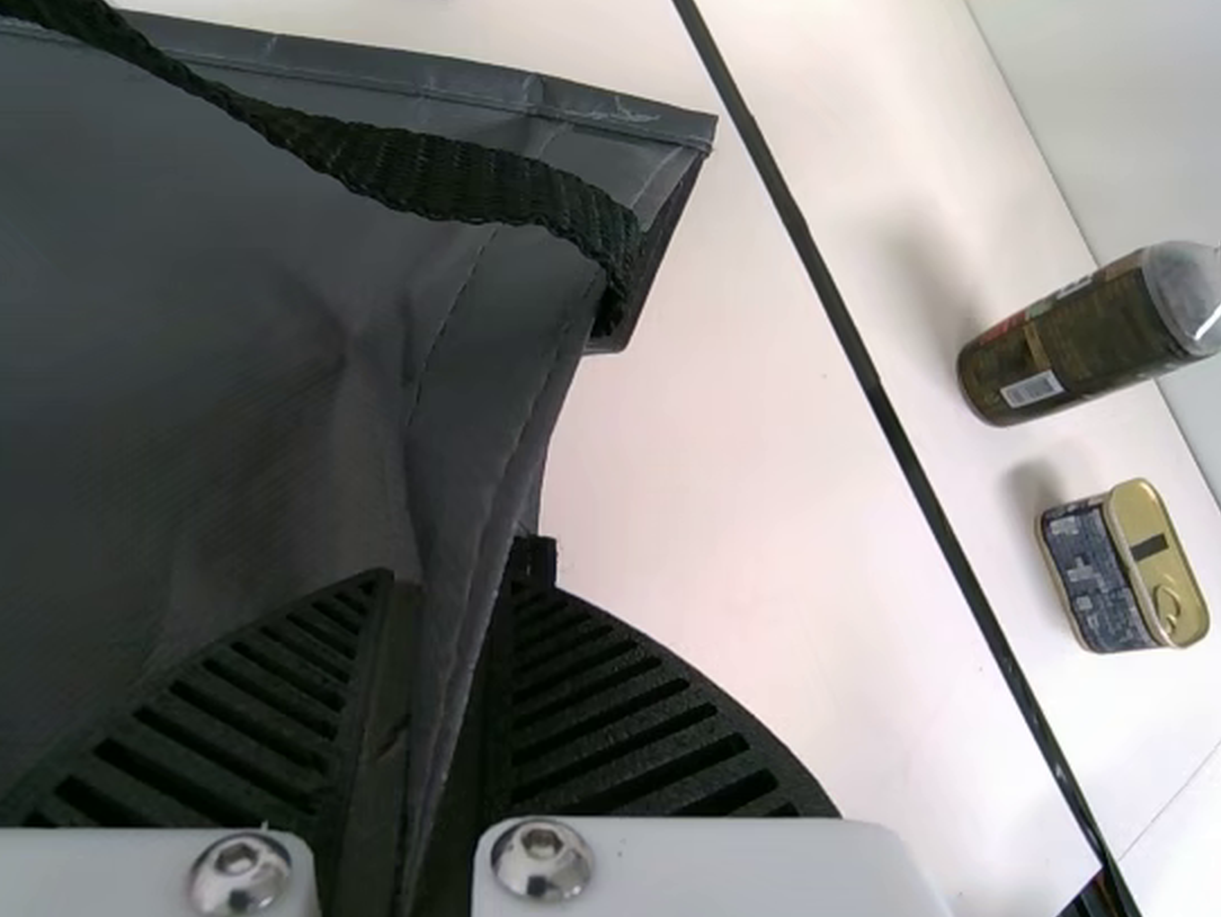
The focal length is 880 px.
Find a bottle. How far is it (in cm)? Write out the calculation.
Location: (1136, 321)
Endpoints: (1079, 283), (1119, 388)
Size in the image = sqrt((1119 - 1079)**2 + (388 - 283)**2) = 112 px
Physical size ~ 6.1 cm
Depth = focal length * physical size / size in the image = 880 * 6.1 / 112 = 47.9 cm
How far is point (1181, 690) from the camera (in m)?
0.573
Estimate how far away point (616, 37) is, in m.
0.486
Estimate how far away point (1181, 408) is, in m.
0.649
